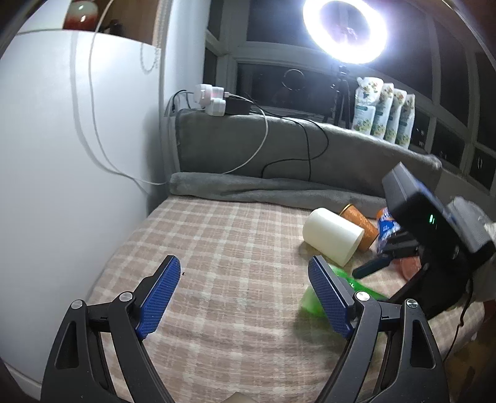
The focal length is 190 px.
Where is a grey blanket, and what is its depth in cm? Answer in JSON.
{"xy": [214, 186], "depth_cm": 43.5}
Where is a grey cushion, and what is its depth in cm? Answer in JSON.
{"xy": [355, 162], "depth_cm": 41.2}
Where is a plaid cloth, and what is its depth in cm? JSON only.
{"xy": [233, 330], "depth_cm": 18.8}
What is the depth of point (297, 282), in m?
0.257
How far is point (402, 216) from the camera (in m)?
0.086
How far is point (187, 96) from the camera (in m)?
0.522
